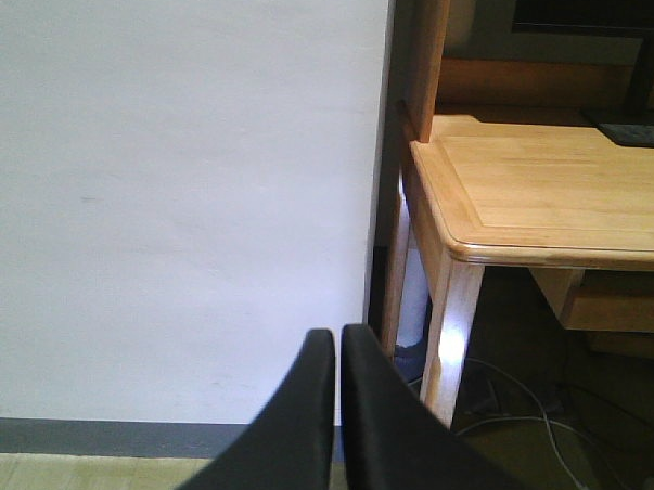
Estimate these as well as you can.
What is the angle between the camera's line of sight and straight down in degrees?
58
